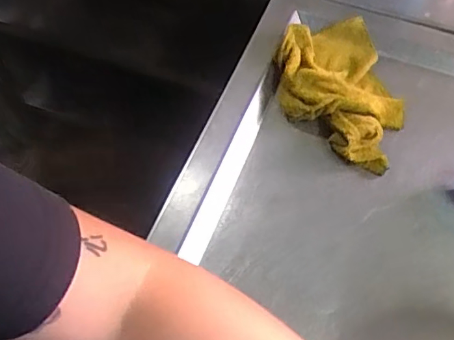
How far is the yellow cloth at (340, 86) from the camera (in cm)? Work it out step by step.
Edge pixels: (301, 24), (376, 175)
Actual span ≈ 20.9 cm
Apparent span = √((376 − 301)² + (175 − 24)²) = 169 px
Focal length ≈ 480 px
Depth = focal length × actual span / apparent span = 480 × 20.9 / 169 = 59.4 cm
